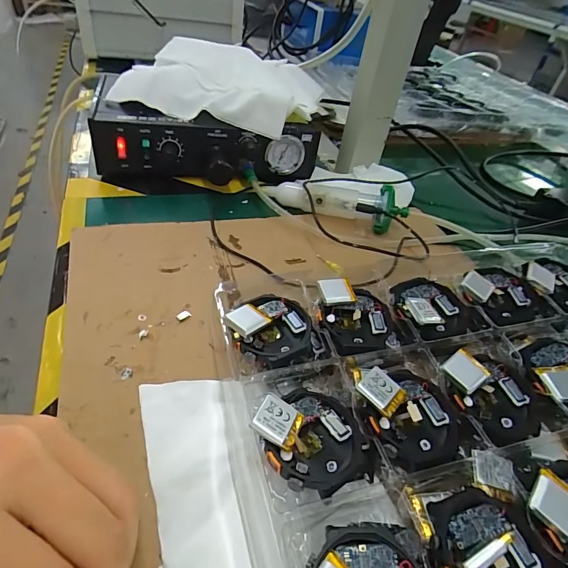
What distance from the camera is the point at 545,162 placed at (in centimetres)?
79.1

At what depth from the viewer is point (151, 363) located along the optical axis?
25.3 centimetres

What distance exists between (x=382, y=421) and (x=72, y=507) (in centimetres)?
14.8

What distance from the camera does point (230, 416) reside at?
0.232m

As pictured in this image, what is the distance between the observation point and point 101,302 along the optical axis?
11.09 inches

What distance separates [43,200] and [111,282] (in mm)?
1656

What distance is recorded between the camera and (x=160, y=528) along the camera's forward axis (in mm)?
185

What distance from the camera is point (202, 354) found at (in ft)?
0.868

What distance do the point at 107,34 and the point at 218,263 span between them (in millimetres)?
582

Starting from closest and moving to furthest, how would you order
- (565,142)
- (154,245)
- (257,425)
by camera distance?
1. (257,425)
2. (154,245)
3. (565,142)

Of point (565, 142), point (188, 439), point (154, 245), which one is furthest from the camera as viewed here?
point (565, 142)

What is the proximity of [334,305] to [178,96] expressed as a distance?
29.2cm

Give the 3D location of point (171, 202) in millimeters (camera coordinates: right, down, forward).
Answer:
(-119, -86, 413)

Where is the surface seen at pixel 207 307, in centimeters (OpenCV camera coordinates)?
(-5.8, 1.8, 29.5)

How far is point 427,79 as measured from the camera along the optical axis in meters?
0.837

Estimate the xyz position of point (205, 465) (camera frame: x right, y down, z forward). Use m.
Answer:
(-0.042, 0.096, 0.206)

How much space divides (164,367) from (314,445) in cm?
11.0

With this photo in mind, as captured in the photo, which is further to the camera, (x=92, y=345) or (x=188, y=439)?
(x=92, y=345)

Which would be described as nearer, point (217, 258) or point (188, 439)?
point (188, 439)

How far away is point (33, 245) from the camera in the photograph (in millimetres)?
1558

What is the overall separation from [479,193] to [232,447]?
1.475 ft

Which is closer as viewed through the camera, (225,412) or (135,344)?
(225,412)

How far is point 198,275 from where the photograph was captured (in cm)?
32.3
